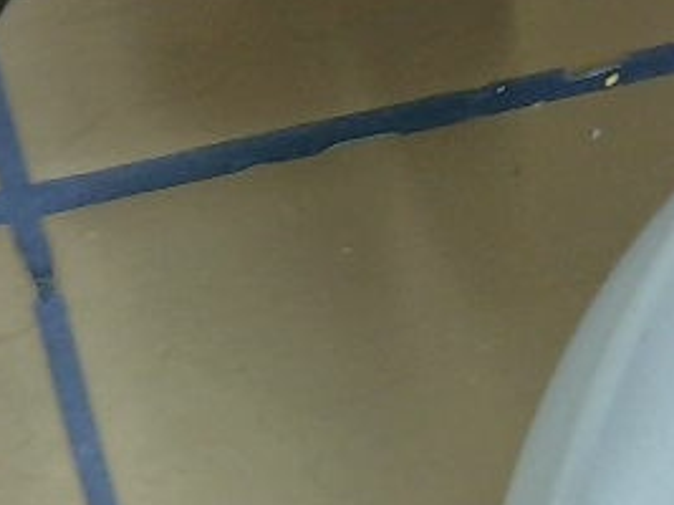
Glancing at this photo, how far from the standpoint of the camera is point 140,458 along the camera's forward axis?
390 mm

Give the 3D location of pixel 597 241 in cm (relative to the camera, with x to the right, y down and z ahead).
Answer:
(9.0, -0.4, 40.2)

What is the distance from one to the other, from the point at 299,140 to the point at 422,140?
40 millimetres

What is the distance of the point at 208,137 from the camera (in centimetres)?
36.8

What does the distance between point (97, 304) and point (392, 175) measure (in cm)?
10.3

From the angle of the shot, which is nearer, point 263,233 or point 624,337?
point 624,337

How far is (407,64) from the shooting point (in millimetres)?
375

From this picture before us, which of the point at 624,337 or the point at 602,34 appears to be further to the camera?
the point at 602,34

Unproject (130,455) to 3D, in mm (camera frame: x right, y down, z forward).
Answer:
(-69, 68, 389)

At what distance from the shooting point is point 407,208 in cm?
38.6

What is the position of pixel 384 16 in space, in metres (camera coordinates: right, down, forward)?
(0.015, -0.073, 0.370)

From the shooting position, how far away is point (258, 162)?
373mm

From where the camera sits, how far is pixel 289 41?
36.6 centimetres

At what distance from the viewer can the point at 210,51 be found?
14.26 inches

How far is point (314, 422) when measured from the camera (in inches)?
15.70

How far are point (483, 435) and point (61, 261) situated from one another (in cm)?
15.7

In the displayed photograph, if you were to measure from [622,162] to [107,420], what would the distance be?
193 millimetres

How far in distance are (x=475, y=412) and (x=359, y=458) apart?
0.04 meters

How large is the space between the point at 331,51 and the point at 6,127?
101mm

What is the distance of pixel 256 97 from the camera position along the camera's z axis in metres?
0.37
